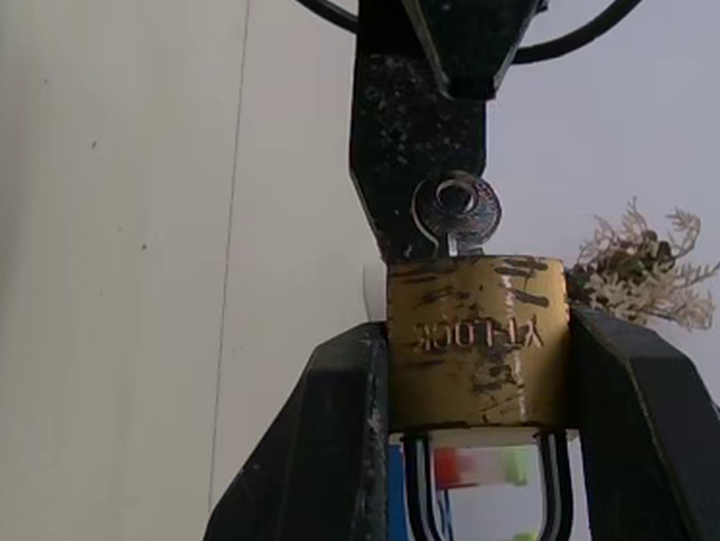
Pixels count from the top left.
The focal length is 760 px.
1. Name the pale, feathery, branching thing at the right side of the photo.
a dried plant or flowers
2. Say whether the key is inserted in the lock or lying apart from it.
inserted in the lock
3. Tell me the distance from the camera to the small silvery key at (456,213). A rough figure will do.
about 0.11 m
4. What distance separates the brass padlock at (475,331) from the camera? A rough figure will do.
about 0.09 m
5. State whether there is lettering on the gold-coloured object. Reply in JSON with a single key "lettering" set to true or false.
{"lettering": true}
